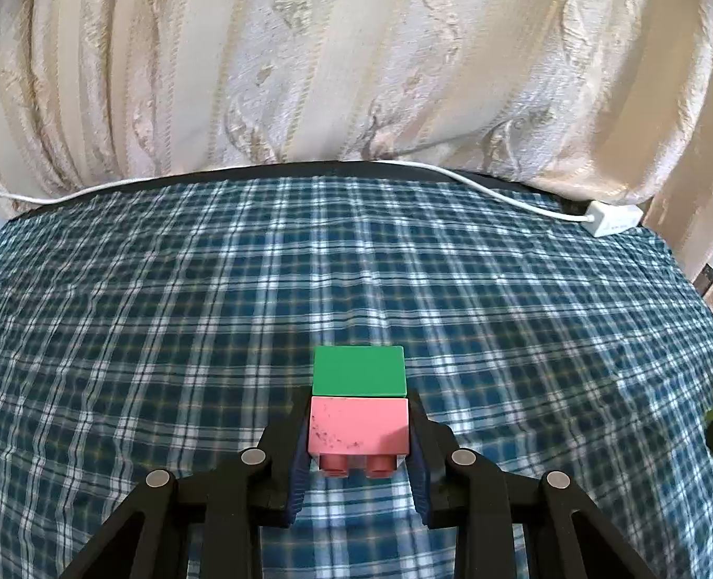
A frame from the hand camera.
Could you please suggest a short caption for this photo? Gripper with toy bricks over plaid cloth
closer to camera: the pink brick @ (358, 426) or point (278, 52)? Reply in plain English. Closer: the pink brick @ (358, 426)
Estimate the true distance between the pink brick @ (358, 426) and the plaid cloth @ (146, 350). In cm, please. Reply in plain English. Roughly 16.3 centimetres in a straight line.
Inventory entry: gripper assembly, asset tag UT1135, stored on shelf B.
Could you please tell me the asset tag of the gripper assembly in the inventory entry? The asset tag of the gripper assembly is UT1135.
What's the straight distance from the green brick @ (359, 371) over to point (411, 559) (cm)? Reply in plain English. Estimated: 9.9 centimetres.
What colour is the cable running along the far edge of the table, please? White
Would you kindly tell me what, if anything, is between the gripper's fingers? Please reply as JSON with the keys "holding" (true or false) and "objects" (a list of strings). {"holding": true, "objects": ["green toy brick", "pink toy brick"]}
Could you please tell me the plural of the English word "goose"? Geese
